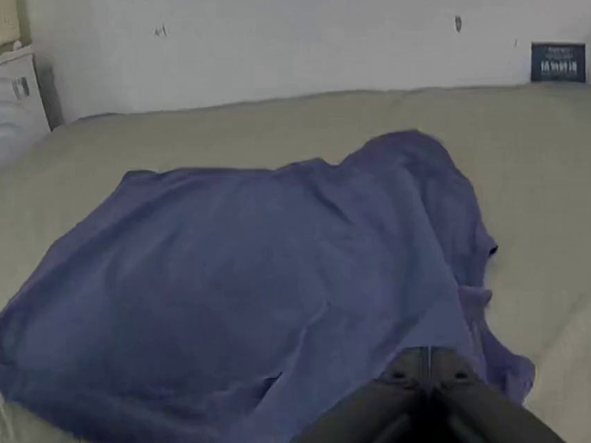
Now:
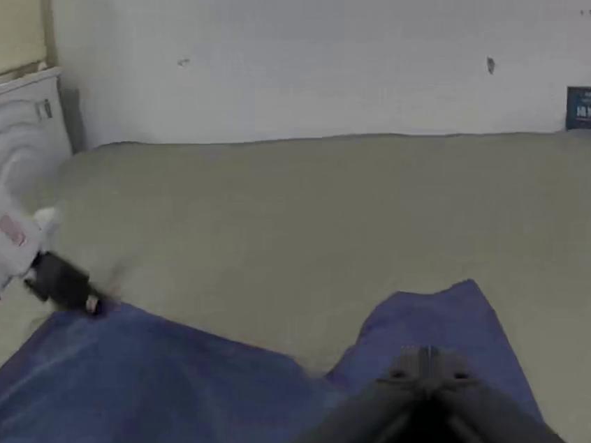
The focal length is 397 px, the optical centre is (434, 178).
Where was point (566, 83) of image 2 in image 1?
[530, 40]
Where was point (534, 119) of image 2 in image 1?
[499, 73]
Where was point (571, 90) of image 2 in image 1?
[535, 46]
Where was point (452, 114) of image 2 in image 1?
[422, 71]
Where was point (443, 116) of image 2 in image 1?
[414, 72]
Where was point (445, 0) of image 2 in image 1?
out of view
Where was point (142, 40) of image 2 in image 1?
[117, 13]
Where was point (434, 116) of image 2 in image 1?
[406, 73]
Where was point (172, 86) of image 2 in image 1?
[149, 55]
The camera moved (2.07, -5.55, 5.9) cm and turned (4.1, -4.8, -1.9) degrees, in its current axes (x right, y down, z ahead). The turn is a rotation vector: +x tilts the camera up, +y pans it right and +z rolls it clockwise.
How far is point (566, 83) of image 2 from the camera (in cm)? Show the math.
Match in image 1: (530, 40)
Lens distortion: too large to triangulate
Depth ≈ 106.9 cm
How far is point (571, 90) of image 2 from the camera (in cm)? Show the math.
Match in image 1: (535, 46)
Lens distortion: too large to triangulate
Depth ≈ 107.6 cm
